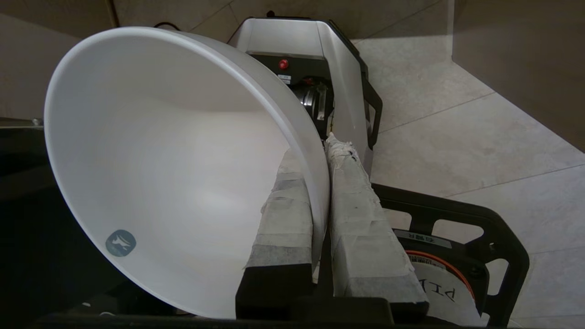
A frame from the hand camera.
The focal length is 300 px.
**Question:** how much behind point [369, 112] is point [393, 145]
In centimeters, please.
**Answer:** around 19.7 cm

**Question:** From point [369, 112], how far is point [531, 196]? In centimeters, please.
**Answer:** around 69.2 cm

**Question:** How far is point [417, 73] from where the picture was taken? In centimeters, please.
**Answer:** around 98.5 cm

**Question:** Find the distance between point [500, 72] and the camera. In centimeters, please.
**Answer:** around 48.3 cm

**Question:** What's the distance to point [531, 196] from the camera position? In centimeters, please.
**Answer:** around 104.9 cm

